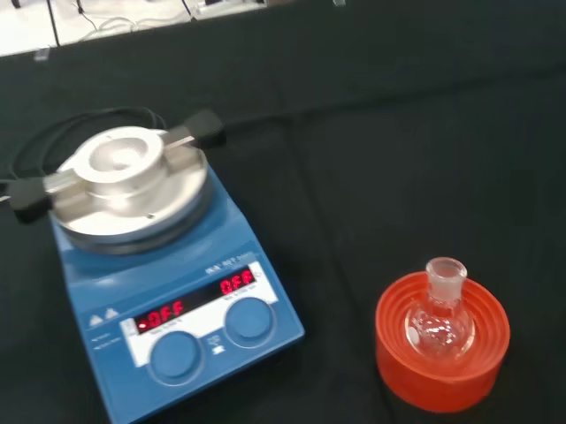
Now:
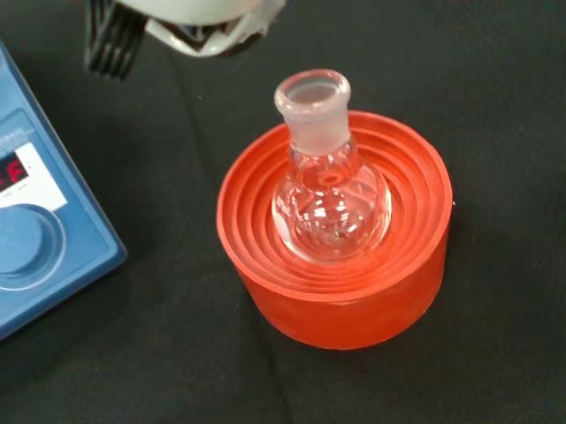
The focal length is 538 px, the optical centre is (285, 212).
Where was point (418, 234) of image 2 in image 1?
[489, 351]
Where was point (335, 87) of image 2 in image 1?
[459, 270]
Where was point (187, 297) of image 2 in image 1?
[339, 367]
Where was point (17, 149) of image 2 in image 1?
[249, 264]
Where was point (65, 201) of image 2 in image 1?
[277, 299]
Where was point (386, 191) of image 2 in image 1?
[472, 326]
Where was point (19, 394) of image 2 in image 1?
[239, 410]
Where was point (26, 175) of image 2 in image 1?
[255, 280]
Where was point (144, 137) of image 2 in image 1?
[304, 261]
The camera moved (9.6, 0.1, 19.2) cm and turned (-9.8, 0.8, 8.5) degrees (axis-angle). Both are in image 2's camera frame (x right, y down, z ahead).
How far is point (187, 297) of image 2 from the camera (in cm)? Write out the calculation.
In image 1: (339, 367)
Lens distortion: small
Without the rotation = (339, 367) rotated by (9.8, -0.8, -8.5) degrees = (345, 263)
Parallax in x = 345 − 187 = 158 px
Pixels from centre = 345 − 285 = 60 px
Depth = (focal length × move right − pixels from centre × move ahead) ÷ parallax = (538 × 9.6 − 60 × 19.2) ÷ 158 = (5164.8 − 1152) ÷ 158 = 4012.8 ÷ 158 = 25.4 cm
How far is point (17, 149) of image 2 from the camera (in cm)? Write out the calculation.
In image 1: (249, 264)
Lens distortion: small
Without the rotation = (249, 264) rotated by (9.8, -0.8, -8.5) degrees = (243, 177)
Parallax in x = 243 − 17 = 226 px
Pixels from centre = 243 − 285 = -42 px
Depth = (focal length × move right − pixels from centre × move ahead) ÷ parallax = (538 × 9.6 − (-42) × 19.2) ÷ 226 = (5164.8 − (-806.4)) ÷ 226 = 5971.2 ÷ 226 = 26.4 cm
